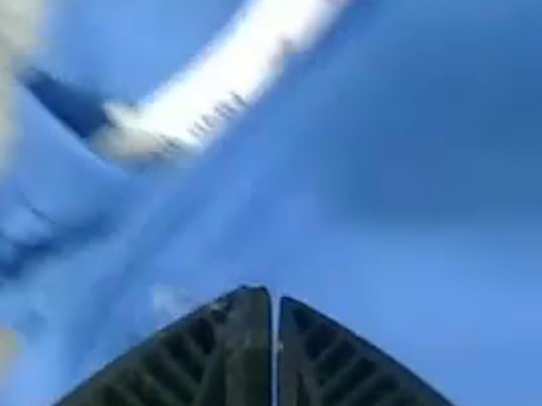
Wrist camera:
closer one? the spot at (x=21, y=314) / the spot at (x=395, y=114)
The spot at (x=395, y=114) is nearer the lens.

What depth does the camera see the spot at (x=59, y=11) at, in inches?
Close to 6 inches.

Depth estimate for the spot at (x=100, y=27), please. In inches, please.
Depth: 6 inches.

